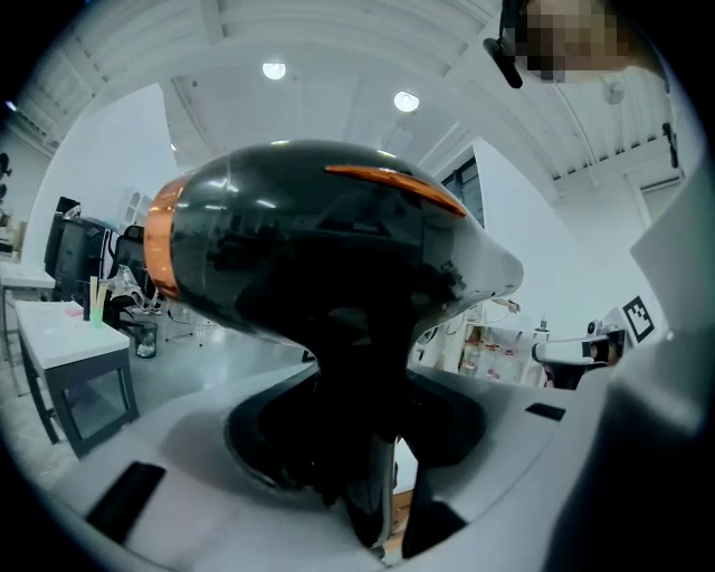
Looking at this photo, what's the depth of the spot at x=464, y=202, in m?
approx. 3.50 m
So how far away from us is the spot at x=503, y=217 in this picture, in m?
approx. 2.09 m
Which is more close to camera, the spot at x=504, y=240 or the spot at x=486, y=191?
the spot at x=504, y=240
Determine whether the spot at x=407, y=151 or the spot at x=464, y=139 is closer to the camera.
the spot at x=464, y=139
